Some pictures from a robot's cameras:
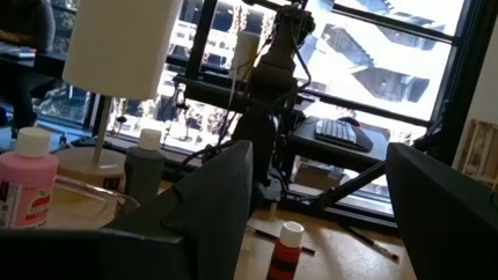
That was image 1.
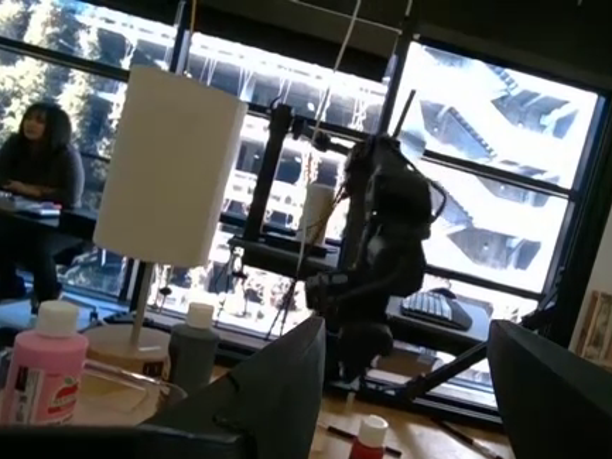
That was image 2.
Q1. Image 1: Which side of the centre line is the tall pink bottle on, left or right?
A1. Left.

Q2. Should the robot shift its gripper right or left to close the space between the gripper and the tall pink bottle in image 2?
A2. Left.

